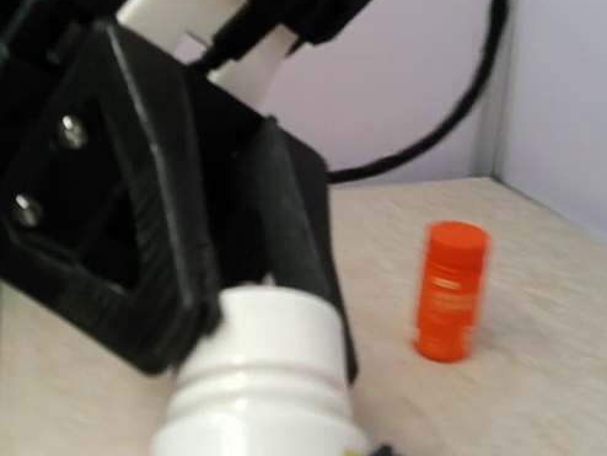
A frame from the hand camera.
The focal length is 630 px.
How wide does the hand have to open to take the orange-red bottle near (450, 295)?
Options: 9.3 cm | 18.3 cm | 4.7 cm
4.7 cm
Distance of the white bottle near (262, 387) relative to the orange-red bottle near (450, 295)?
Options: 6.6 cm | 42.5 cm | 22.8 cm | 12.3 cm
42.5 cm
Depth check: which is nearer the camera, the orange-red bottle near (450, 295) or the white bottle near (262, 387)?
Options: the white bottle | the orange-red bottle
the white bottle
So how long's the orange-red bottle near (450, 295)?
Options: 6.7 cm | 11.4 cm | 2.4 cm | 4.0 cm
11.4 cm
